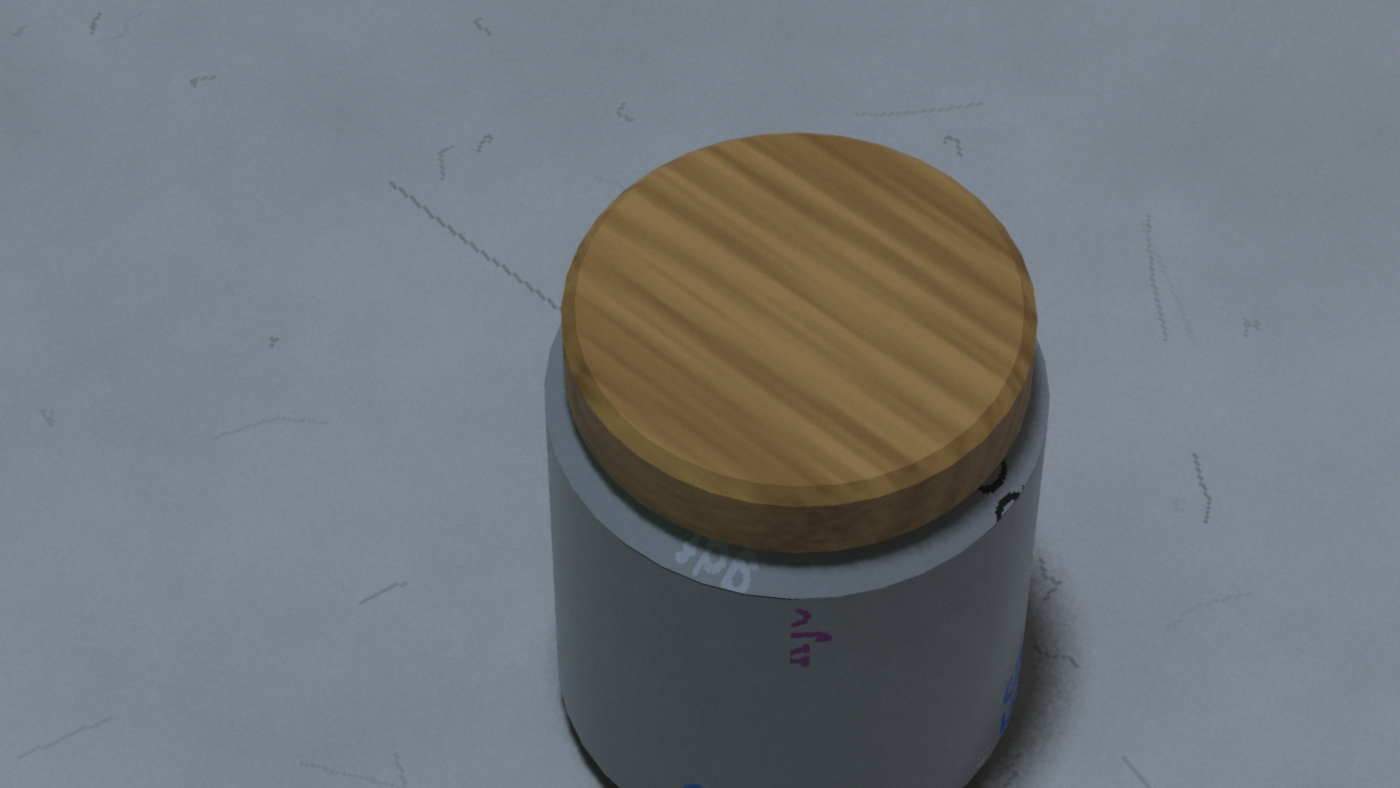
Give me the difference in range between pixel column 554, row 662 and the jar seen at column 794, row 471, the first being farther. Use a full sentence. The camera's distance to pixel column 554, row 662 is greater than its distance to the jar seen at column 794, row 471 by 0.094 m.
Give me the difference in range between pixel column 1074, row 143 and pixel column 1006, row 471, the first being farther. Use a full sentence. The camera's distance to pixel column 1074, row 143 is greater than its distance to pixel column 1006, row 471 by 0.139 m.
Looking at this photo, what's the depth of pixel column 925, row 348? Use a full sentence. The estimated depth of pixel column 925, row 348 from the camera is 0.577 m.
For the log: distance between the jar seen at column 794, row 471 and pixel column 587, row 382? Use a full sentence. The real-world distance between the jar seen at column 794, row 471 and pixel column 587, row 382 is approximately 0.033 m.
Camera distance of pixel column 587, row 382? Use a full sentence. The camera is separated from pixel column 587, row 382 by 0.574 m.
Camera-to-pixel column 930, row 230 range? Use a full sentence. The distance between the camera and pixel column 930, row 230 comes out to 0.589 m.
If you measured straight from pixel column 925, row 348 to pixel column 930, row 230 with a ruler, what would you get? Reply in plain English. Straight-line distance, pixel column 925, row 348 to pixel column 930, row 230: 0.021 m.
